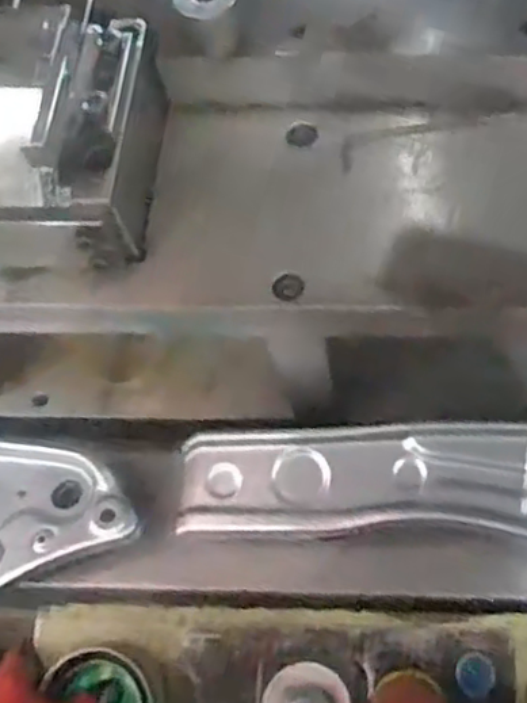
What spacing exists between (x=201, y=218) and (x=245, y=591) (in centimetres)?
30.4

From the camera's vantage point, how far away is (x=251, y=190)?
0.555 metres

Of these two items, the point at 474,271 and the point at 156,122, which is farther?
the point at 156,122

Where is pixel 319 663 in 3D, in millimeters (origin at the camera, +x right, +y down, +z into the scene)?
(45, 243, 653)

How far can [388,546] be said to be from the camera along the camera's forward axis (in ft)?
2.171

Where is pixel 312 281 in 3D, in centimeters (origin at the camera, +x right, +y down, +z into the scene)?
(3.2, -4.5, 52.1)

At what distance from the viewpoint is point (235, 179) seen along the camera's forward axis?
0.560 m

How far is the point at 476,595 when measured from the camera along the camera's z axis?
0.647 metres

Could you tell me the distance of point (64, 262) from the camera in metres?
0.541

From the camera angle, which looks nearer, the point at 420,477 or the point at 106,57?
the point at 106,57

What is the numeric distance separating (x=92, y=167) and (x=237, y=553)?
1.088ft

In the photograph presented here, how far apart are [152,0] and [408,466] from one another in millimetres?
375

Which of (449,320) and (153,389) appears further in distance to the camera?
(153,389)

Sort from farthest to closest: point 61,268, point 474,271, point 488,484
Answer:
point 488,484 → point 61,268 → point 474,271

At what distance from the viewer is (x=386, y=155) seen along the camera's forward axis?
21.17 inches

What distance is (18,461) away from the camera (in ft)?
2.325

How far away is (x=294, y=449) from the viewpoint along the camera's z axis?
2.081 ft

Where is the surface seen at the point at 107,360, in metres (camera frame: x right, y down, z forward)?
(-0.127, 0.008, 0.709)

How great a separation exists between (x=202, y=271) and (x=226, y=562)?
0.839 ft

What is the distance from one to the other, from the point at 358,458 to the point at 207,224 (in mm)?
210

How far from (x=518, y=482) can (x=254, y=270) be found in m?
0.256

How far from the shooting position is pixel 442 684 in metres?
0.639

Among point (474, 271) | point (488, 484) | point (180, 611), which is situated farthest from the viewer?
point (180, 611)
